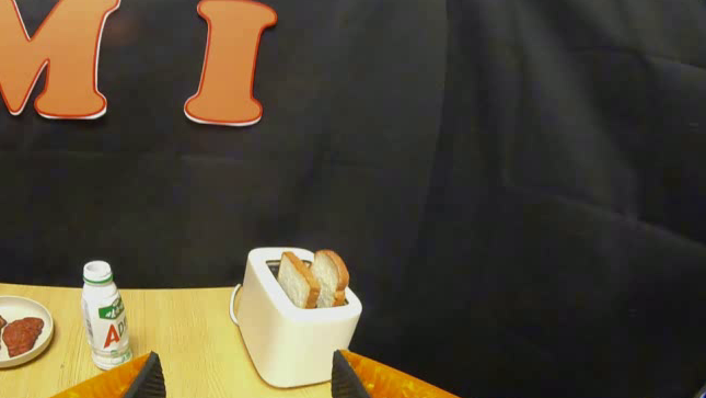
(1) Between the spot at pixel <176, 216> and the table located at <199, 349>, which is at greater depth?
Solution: the spot at pixel <176, 216>
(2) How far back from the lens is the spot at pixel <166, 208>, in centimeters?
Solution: approx. 65.4 centimeters
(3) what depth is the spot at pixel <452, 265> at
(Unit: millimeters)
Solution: approx. 836 millimeters
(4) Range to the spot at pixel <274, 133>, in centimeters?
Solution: approx. 71.5 centimeters
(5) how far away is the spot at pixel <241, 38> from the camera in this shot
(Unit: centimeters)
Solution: approx. 60.8 centimeters
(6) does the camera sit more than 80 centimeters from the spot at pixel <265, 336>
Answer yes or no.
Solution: no
